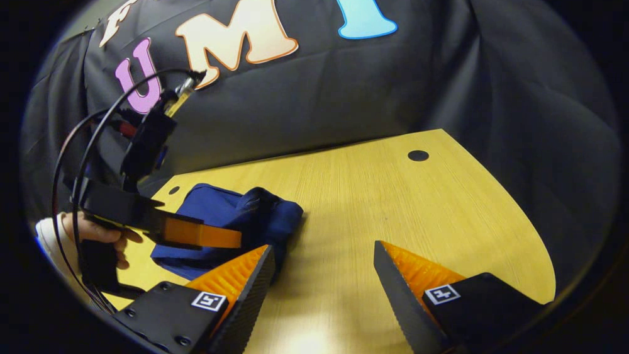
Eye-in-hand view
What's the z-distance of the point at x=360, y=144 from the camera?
24.0 inches.
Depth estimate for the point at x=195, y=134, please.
The point at x=195, y=134 sits about 23.9 inches away.
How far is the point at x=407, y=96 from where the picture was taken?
Close to 20.5 inches.
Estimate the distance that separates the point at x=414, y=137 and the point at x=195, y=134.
It's about 28.6 inches.
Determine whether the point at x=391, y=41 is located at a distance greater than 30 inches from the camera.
nope
